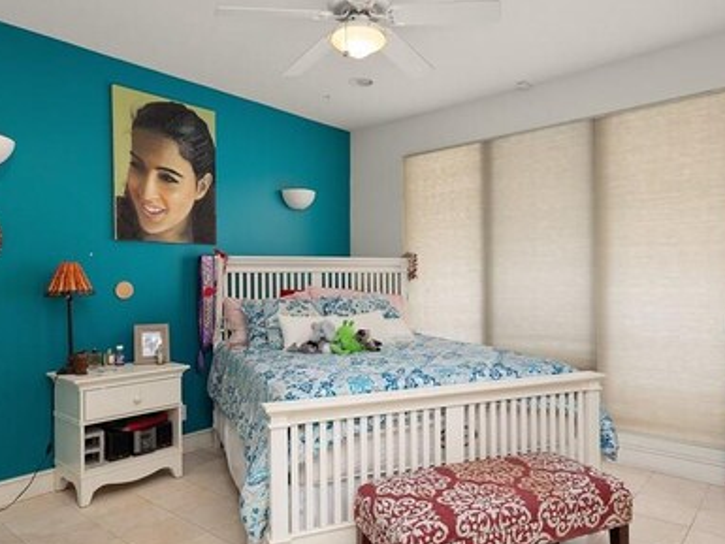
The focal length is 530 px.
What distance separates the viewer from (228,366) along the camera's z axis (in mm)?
3404

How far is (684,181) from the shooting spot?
3.26 metres

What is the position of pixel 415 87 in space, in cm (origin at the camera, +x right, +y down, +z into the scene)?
(41, -138, 402)

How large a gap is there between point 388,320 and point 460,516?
204 centimetres

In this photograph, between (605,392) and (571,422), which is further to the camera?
(605,392)

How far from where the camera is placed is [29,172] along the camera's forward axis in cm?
319

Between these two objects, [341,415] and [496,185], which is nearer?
[341,415]

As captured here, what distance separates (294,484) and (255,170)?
2.93 metres

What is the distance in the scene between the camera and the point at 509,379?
2401 millimetres

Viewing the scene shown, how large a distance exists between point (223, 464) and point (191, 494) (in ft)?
1.62

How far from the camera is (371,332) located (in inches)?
141

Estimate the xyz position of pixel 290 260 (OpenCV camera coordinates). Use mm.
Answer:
(-570, -84, 4289)

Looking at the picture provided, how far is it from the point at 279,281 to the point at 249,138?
1179 mm

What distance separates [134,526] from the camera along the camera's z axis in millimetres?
2712

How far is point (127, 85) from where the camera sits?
3602mm

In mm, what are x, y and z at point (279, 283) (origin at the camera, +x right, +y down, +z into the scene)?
(-661, 98, 4277)

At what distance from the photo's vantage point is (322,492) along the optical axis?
208cm

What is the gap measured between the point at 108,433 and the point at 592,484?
2.62m

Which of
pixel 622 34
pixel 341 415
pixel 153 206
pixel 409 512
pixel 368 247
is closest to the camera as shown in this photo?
pixel 409 512

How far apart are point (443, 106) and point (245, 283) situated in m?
2.18

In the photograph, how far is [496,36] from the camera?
3.17 m

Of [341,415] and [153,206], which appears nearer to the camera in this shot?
[341,415]

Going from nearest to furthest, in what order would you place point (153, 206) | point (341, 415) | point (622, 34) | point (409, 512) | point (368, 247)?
point (409, 512)
point (341, 415)
point (622, 34)
point (153, 206)
point (368, 247)
